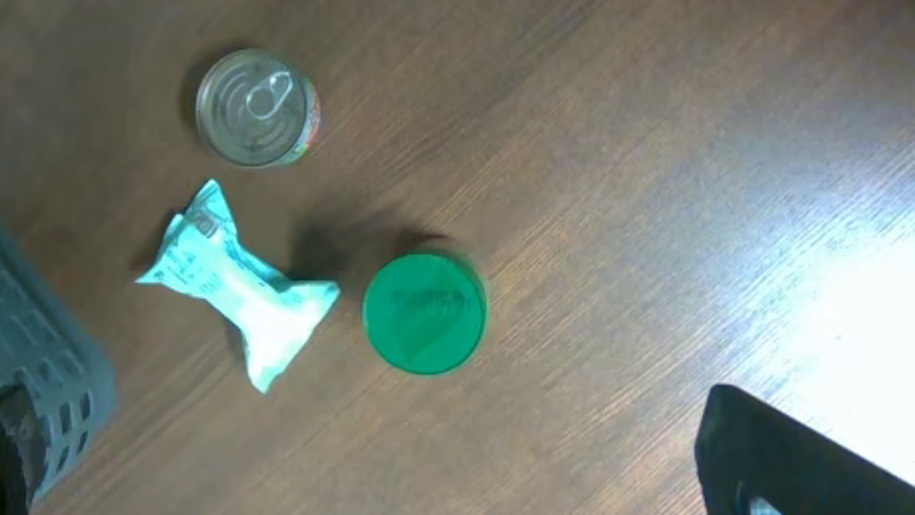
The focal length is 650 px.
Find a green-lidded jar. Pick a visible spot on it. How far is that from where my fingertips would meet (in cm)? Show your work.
Where the fingertips would meet: at (371, 419), depth ≈ 9.5 cm
Green-lidded jar: at (425, 295), depth ≈ 34.6 cm
Forward = object depth − fingertip depth = 34.6 − 9.5 = 25.1 cm
Right of the fingertips ≈ 2.8 cm
Down from the fingertips ≈ 2.6 cm
Total distance = √(forward² + right² + down²) = √(25.1² + 2.8² + 2.6²) = 25.4 cm
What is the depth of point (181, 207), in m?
0.46
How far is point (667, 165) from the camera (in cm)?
39.9
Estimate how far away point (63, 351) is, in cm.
43.8
